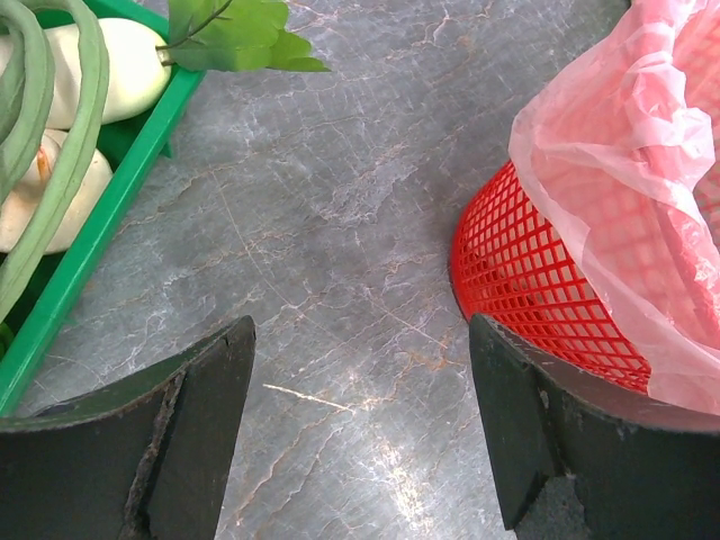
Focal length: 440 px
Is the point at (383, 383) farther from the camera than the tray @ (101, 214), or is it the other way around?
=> the point at (383, 383)
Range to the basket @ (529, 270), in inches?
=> 10.0 in
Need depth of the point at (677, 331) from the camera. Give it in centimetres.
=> 15.0 cm
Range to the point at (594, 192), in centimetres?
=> 16.8 cm
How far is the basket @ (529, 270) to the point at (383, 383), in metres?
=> 0.139 m
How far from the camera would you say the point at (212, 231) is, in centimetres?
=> 31.2 cm
